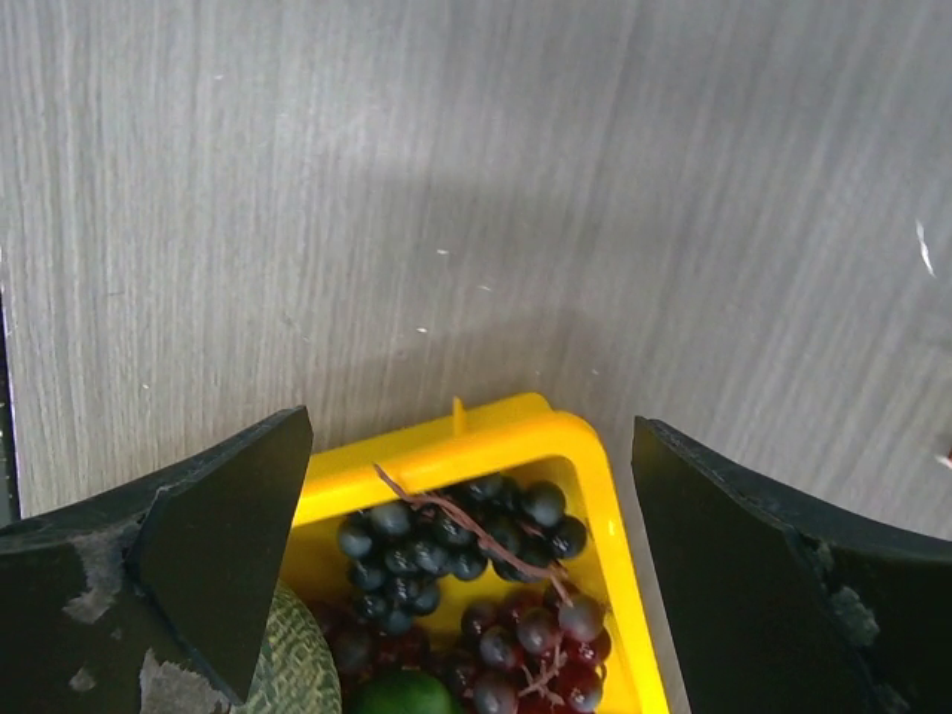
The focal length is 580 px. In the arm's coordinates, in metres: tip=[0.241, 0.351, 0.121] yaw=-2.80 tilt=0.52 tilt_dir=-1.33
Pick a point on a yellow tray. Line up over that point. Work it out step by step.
Yellow tray: pixel (516, 438)
Spot straight below the gripper: (457, 313)
Offset right in the picture ≈ 0.019 m
Offset up in the picture ≈ -0.028 m
Picture right, in the arm's axes = (cos(yaw), sin(yaw)) = (cos(-2.80), sin(-2.80)) = (-0.942, -0.335)
Picture up, in the arm's axes = (-sin(yaw), cos(yaw)) = (0.335, -0.942)
Move = offset right * picture right + offset up * picture up = 0.019 * (-0.942, -0.335) + (-0.028) * (0.335, -0.942) = (-0.027, 0.020) m
Target = tip + move = (0.241, 0.351) + (-0.027, 0.020) = (0.214, 0.371) m
Length of the move = sqrt((-0.027)^2 + 0.020^2) = 0.034 m
Already lined up (within 0.02 m)? 0.034 >= 0.02, so no
